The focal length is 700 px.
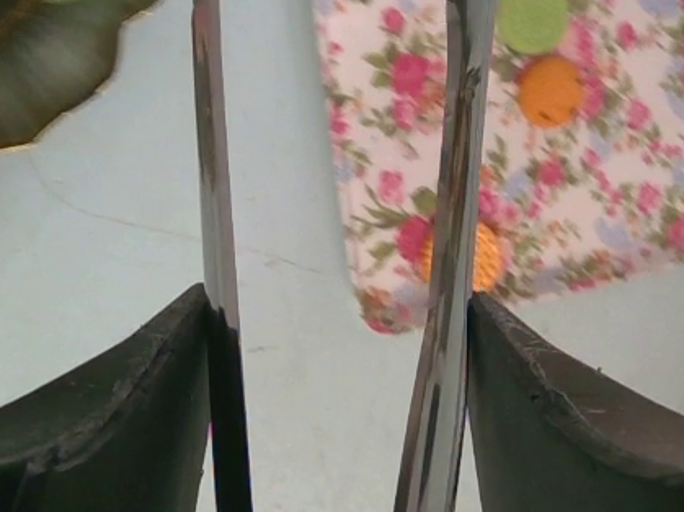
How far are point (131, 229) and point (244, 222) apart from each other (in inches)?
2.25

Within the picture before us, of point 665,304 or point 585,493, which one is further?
point 665,304

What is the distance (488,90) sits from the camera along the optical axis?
401 millimetres

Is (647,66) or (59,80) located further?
(647,66)

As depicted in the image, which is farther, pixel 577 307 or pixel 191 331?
pixel 577 307

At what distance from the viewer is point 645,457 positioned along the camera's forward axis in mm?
65

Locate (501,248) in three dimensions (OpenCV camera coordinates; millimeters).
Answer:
(96, -5, 418)

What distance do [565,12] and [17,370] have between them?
0.357m

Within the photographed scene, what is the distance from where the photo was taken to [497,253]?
41.1cm

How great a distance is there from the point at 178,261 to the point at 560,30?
0.839 ft

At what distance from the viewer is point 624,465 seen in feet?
0.212

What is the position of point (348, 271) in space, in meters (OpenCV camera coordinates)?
(0.004, 0.008, 0.393)

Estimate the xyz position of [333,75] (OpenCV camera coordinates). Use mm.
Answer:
(-4, -96, 371)

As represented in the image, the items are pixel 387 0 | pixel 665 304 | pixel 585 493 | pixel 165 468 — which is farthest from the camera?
pixel 665 304

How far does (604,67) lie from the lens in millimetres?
422

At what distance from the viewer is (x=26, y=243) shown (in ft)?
1.120

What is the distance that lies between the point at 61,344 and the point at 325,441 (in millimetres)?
153

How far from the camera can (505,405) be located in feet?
0.358

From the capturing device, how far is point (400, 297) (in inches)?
15.83

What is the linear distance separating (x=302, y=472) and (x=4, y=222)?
207mm

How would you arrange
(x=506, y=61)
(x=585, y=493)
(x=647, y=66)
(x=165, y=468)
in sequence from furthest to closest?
(x=647, y=66) > (x=506, y=61) > (x=165, y=468) > (x=585, y=493)

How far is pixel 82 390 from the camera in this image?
0.092 m

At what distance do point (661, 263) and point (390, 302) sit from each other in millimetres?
191
